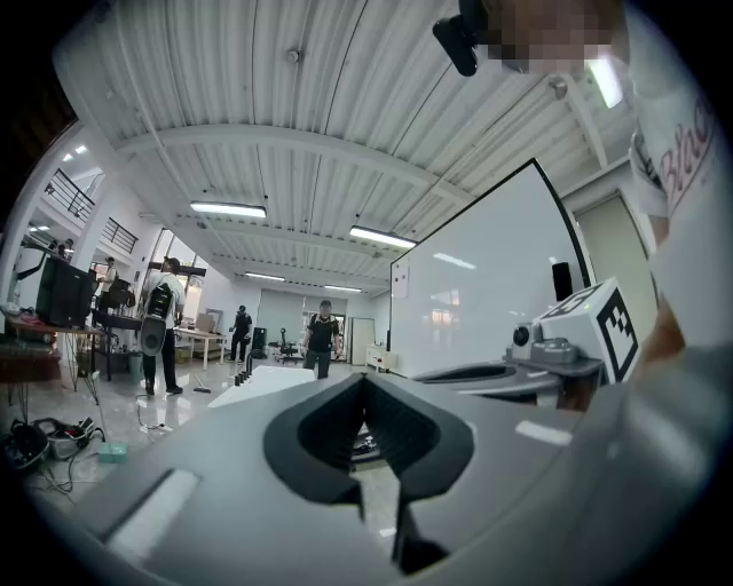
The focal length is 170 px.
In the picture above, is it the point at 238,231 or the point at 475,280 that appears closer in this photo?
the point at 475,280

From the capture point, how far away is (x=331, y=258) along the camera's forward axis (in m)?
3.99

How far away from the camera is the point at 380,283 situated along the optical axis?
202.52 inches

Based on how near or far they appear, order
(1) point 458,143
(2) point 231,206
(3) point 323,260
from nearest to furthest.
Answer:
1. (1) point 458,143
2. (2) point 231,206
3. (3) point 323,260

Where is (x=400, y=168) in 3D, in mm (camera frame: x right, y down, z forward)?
(355, -1244, 1480)

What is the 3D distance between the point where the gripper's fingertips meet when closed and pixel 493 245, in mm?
734

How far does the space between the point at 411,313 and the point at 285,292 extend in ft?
16.26

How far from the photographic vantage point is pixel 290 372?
198.1 cm

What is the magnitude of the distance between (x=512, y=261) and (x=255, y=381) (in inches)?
80.71

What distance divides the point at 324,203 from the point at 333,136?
39.40 inches

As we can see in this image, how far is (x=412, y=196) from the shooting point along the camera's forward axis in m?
2.03

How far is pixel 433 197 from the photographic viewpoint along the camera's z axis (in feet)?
6.50

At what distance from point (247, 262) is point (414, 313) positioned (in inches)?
192.96

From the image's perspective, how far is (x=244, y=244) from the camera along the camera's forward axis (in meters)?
3.39

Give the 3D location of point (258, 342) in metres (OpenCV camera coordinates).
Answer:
(-3.362, 1.561, 4.873)

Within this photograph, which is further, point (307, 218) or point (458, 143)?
point (307, 218)

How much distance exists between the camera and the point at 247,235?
8.709 ft

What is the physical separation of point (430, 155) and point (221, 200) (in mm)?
2919

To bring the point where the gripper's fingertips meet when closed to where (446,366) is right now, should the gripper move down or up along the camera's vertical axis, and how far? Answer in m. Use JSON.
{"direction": "down", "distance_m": 0.299}

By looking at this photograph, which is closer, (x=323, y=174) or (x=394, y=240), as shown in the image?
(x=323, y=174)

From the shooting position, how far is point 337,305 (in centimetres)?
534.9

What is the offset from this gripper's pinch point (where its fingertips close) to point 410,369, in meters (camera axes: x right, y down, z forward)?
(0.273, 0.408, 0.876)

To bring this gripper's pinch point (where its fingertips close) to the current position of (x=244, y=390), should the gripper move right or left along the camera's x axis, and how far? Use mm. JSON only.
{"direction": "left", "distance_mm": 967}

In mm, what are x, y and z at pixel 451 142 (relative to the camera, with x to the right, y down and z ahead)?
(833, -1447, 1230)

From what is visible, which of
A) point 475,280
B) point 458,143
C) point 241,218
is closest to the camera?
point 475,280

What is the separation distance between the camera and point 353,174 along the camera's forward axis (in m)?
1.77

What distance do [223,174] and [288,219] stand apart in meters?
1.18
